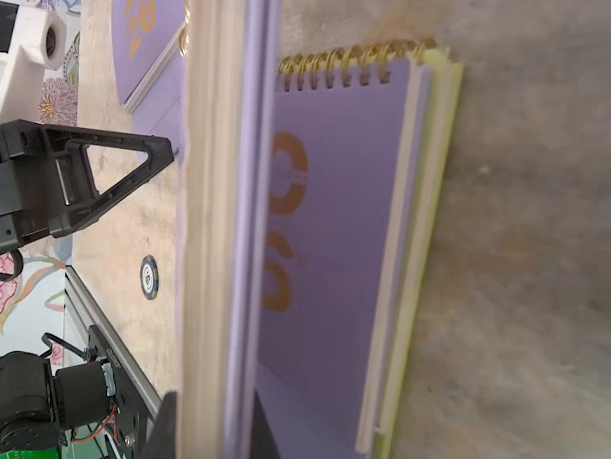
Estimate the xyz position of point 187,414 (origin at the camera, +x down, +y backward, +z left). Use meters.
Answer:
(0.028, -0.063, 0.020)

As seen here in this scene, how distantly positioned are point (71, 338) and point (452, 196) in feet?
2.232

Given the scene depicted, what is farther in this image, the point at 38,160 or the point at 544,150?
the point at 38,160

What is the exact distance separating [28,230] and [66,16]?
1.876 feet

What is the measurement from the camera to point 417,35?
167mm

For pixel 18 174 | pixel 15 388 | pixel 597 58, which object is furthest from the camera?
pixel 15 388

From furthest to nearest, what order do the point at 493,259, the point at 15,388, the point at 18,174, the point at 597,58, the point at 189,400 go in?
1. the point at 15,388
2. the point at 18,174
3. the point at 493,259
4. the point at 597,58
5. the point at 189,400

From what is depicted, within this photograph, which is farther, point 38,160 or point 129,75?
point 129,75

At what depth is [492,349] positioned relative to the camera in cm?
15.7

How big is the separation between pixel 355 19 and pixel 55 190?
7.27 inches

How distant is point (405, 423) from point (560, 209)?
9.5cm

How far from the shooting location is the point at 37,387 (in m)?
0.362

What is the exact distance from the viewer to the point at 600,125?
0.441ft

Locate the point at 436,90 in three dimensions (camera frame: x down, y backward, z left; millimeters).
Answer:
(-45, -149, -43)

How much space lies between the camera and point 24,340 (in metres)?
0.631

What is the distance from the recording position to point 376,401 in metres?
0.168

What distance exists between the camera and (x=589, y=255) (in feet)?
0.454

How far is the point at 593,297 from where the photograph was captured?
13.8 centimetres

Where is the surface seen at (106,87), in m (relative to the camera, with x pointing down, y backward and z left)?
(-0.173, -0.447, 0.256)

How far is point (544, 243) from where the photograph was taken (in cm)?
14.5

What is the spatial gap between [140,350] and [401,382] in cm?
30.0

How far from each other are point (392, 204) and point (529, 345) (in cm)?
5.7

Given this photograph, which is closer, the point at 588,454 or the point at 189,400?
the point at 189,400
